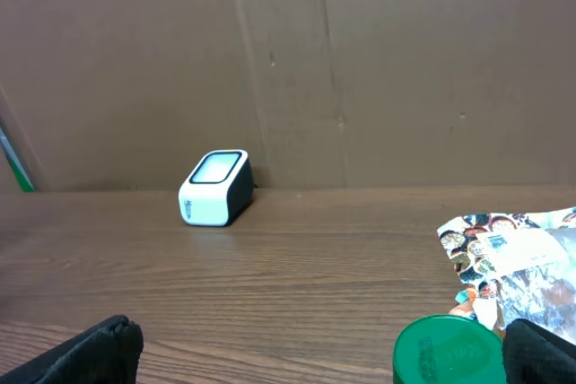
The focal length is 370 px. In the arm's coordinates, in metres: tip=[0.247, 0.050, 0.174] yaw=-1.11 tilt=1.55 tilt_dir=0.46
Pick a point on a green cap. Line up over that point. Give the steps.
Green cap: pixel (448, 373)
Spot straight below the gripper: below the image
Offset right in the image ≈ 0.051 m
Offset up in the image ≈ 0.067 m
Image right, in the arm's axes = (cos(yaw), sin(yaw)) = (cos(-1.11), sin(-1.11)) = (0.445, -0.896)
Image up, in the arm's axes = (-sin(yaw), cos(yaw)) = (0.896, 0.445)
Move = offset right * image right + offset up * image up = 0.051 * (0.445, -0.896) + 0.067 * (0.896, 0.445) = (0.083, -0.016) m
Goal = tip + move = (0.247, 0.050) + (0.083, -0.016) = (0.330, 0.034) m
Distance to move = sqrt(0.083^2 + (-0.016)^2) = 0.085 m
Lined up before the move (within 0.02 m)? 0.085 >= 0.02, so no
